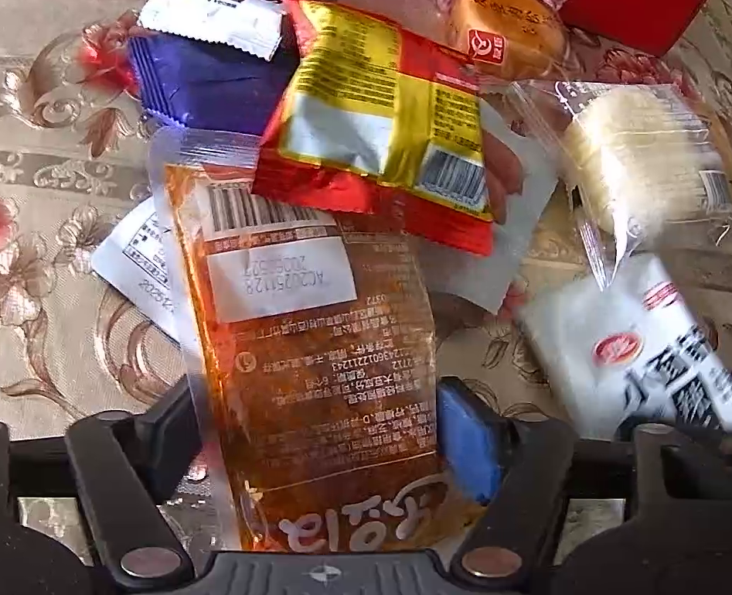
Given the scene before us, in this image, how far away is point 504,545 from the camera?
66 mm

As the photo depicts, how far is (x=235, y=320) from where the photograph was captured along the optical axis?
0.427 ft

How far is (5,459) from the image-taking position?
0.077 metres

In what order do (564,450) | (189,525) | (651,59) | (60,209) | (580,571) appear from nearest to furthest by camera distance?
(580,571), (564,450), (189,525), (60,209), (651,59)

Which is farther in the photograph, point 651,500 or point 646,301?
point 646,301

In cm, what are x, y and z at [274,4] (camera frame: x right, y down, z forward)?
(-3.1, -10.3, 18.4)

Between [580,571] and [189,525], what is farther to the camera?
[189,525]

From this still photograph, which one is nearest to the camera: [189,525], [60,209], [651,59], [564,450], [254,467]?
[564,450]

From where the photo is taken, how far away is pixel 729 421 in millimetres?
157

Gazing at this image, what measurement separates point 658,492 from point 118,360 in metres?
0.141

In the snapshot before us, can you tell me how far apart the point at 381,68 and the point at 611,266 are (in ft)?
0.330

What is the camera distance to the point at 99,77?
0.194 metres

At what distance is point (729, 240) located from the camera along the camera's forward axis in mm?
237

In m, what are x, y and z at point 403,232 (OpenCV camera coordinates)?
(0.010, -0.018, 0.157)

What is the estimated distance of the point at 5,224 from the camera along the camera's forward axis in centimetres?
16.2

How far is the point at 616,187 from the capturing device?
0.615ft

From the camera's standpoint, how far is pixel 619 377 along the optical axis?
0.175 metres

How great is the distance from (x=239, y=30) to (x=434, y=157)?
0.277 feet

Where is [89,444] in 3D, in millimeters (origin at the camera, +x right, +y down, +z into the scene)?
(-47, 26, 89)

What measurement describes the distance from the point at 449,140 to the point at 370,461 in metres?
0.093

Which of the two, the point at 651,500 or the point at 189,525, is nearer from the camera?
the point at 651,500

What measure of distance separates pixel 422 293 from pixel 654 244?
101mm
